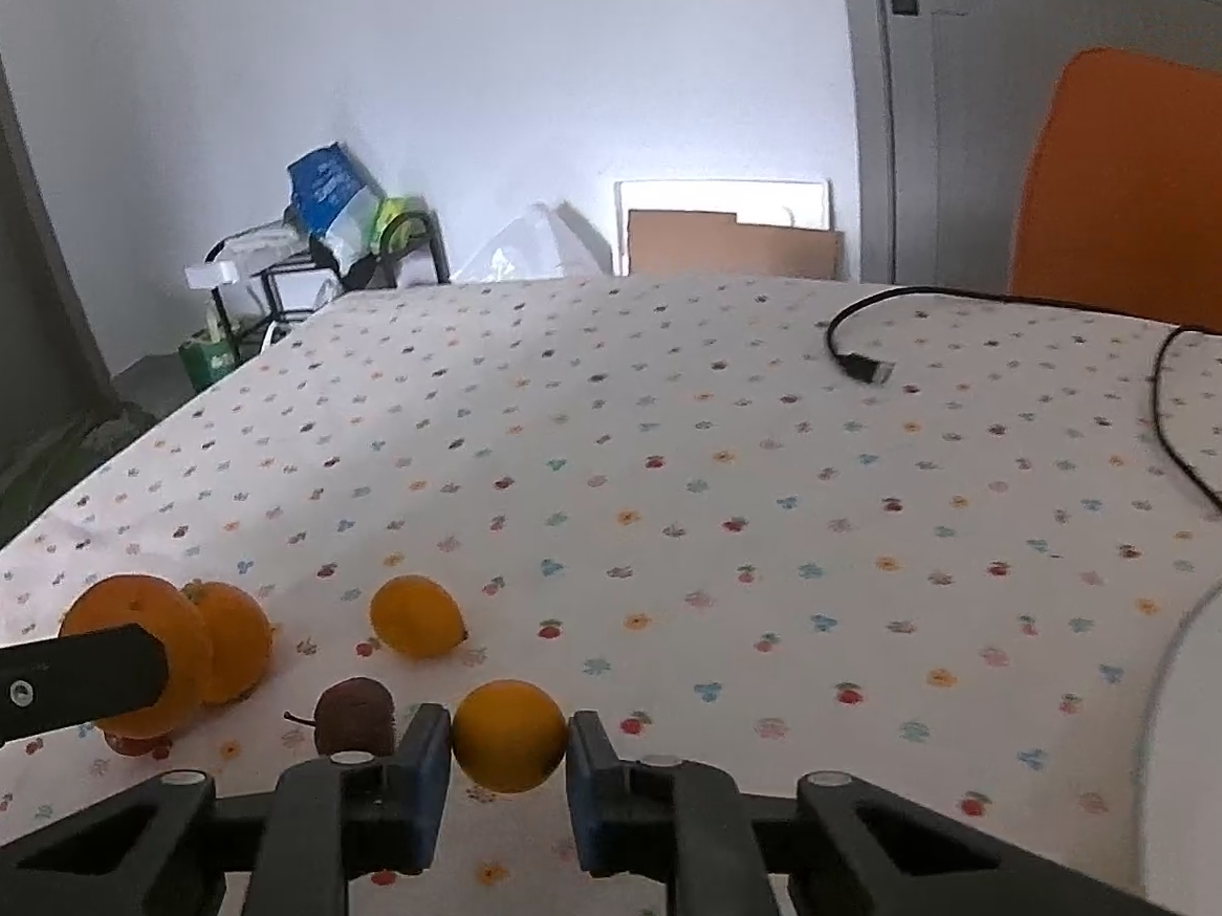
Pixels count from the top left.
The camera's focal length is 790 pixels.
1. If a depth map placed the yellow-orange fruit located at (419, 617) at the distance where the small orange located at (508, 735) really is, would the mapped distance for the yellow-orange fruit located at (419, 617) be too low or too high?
Too low
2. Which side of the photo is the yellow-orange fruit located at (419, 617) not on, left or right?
Right
